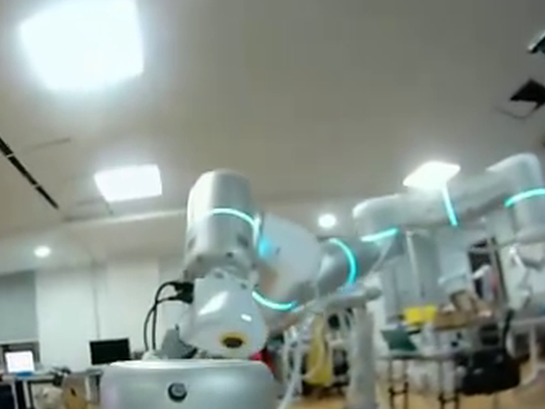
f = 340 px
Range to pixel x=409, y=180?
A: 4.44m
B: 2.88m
A
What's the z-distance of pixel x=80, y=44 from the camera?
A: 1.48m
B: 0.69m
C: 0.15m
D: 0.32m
A
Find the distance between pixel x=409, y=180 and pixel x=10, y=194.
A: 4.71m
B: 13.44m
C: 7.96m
A
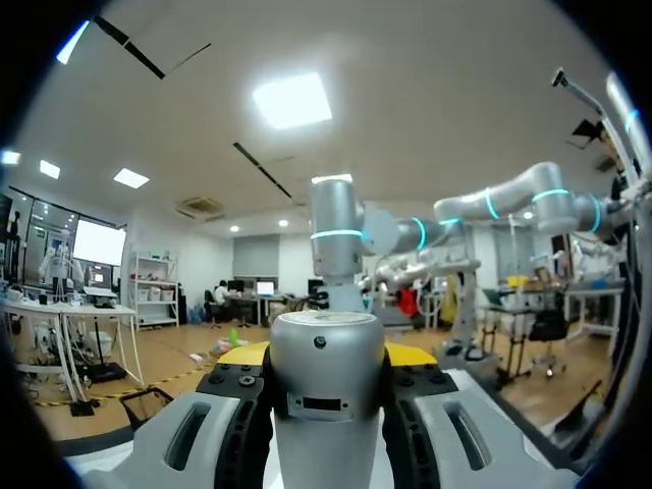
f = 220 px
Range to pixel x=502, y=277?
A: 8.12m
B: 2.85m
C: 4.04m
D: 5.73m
C
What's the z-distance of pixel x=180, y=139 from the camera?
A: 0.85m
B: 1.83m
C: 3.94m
B
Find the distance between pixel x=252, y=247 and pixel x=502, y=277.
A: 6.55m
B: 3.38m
A
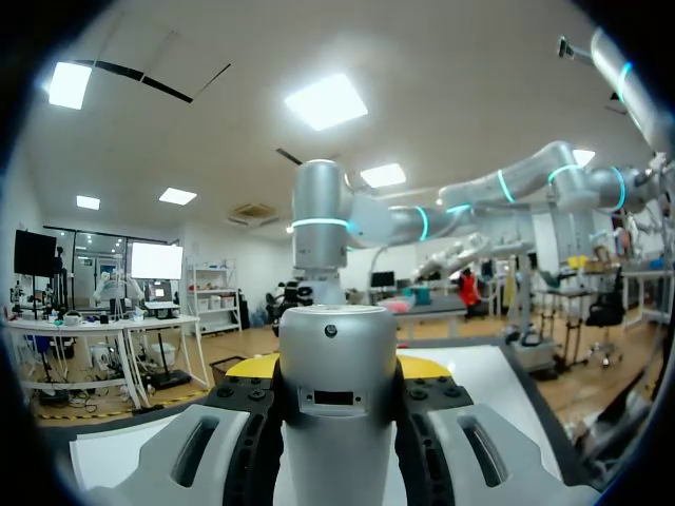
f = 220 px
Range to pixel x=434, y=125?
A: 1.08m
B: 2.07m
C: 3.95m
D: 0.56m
B
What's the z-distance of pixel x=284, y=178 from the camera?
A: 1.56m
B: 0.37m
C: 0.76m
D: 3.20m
D
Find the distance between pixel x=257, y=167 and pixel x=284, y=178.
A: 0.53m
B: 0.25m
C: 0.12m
A
